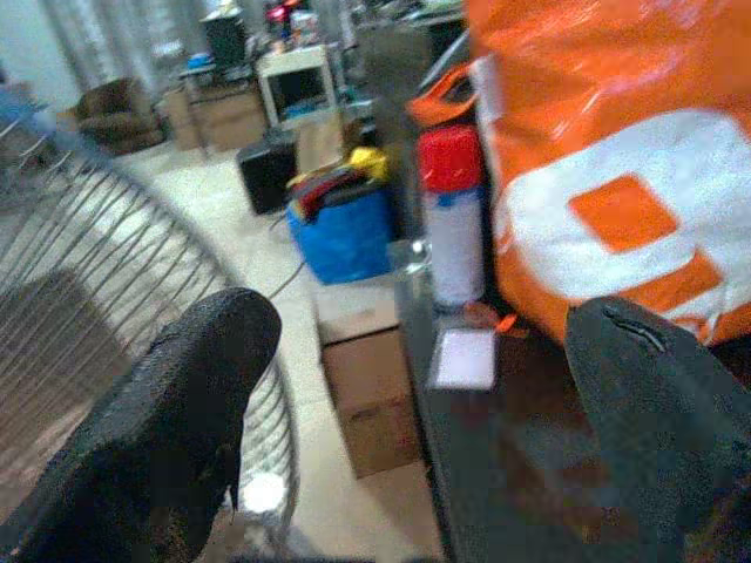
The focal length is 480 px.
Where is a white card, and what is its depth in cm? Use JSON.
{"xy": [467, 351], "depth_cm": 46.8}
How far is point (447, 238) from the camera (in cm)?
49.1
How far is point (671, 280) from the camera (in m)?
0.361
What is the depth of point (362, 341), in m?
0.964
